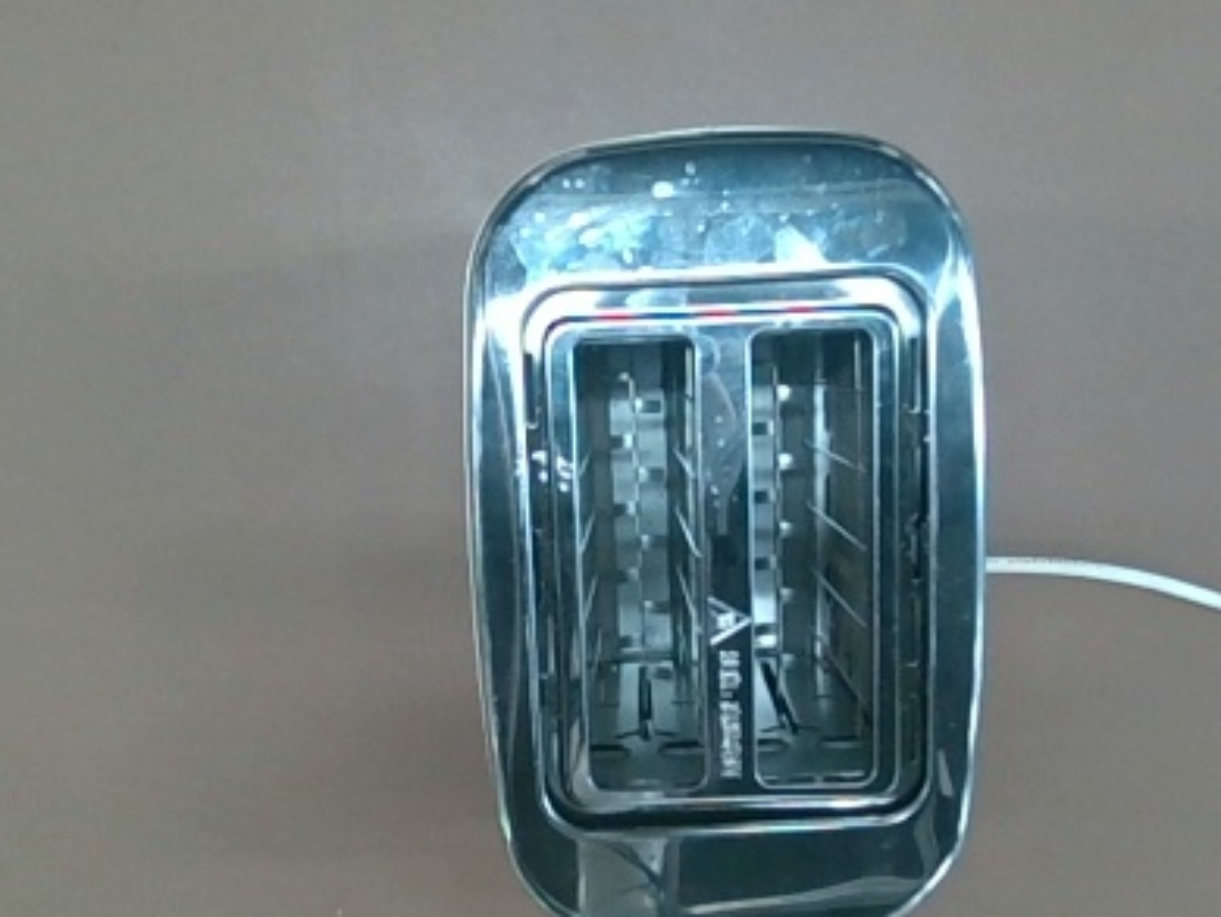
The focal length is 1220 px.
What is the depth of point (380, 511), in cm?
54.9
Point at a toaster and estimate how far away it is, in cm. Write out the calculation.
Location: (721, 574)
Opposite edges: (472, 543), (982, 534)
Apparent span = √((982 − 472)² + (543 − 534)²) = 510 px
Real span ≈ 15.4 cm
Distance = focal length × real span ÷ apparent span = 1220 × 15.4 ÷ 510 = 36.8 cm
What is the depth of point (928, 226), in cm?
34.6
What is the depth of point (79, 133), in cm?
52.7
